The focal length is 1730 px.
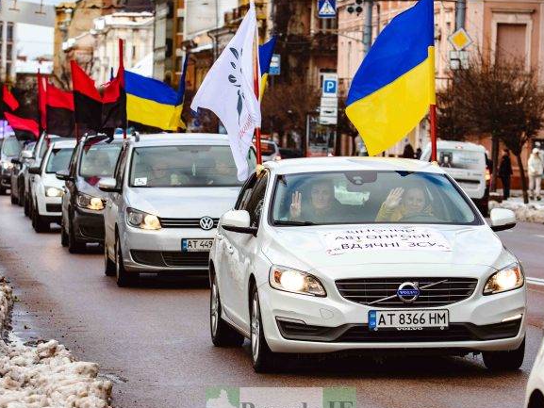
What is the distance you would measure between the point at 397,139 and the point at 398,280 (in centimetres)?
501

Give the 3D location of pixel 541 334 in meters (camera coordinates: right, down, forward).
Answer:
(2.04, 0.98, 13.04)

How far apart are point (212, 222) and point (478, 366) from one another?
6.90 m

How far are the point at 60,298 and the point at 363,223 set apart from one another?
6025 millimetres

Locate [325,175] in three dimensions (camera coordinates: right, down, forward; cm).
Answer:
(36, -19, 1173)

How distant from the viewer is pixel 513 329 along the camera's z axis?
10370 millimetres

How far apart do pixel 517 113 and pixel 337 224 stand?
133 ft

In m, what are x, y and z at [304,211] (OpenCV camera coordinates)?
(0.21, 0.05, 11.40)

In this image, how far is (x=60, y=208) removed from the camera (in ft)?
96.4

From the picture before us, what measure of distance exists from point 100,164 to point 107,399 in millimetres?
16997

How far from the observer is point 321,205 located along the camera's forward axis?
37.4 feet

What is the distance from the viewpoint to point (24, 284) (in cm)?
1813

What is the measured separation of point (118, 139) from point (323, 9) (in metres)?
36.2

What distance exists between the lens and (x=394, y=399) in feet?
31.5

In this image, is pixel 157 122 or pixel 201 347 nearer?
pixel 201 347

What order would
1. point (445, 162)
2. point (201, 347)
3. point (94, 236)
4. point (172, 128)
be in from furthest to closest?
1. point (445, 162)
2. point (172, 128)
3. point (94, 236)
4. point (201, 347)

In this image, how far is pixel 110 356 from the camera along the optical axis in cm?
1168

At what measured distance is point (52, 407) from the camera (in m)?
7.96

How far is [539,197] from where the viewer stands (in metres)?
52.2

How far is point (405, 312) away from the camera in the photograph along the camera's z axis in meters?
10.1

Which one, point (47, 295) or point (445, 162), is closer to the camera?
point (47, 295)

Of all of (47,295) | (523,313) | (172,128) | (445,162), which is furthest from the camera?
(445,162)

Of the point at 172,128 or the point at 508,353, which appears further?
the point at 172,128
